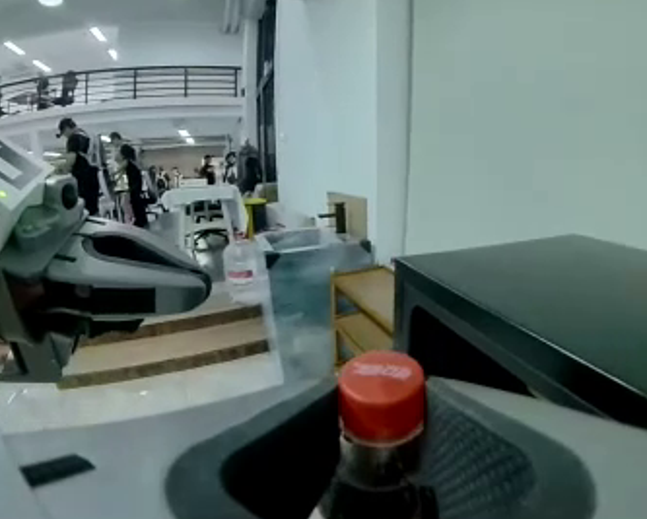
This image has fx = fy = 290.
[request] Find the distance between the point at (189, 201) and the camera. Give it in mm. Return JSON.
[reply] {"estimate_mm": 2455}
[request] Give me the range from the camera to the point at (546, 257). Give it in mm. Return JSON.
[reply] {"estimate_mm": 274}
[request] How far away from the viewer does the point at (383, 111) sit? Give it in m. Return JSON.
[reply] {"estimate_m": 1.289}
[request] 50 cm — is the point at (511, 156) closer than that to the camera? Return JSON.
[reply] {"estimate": false}
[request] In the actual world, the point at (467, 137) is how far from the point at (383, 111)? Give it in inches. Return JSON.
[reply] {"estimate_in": 17.9}
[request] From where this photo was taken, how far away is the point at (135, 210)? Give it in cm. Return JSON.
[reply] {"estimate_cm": 490.4}
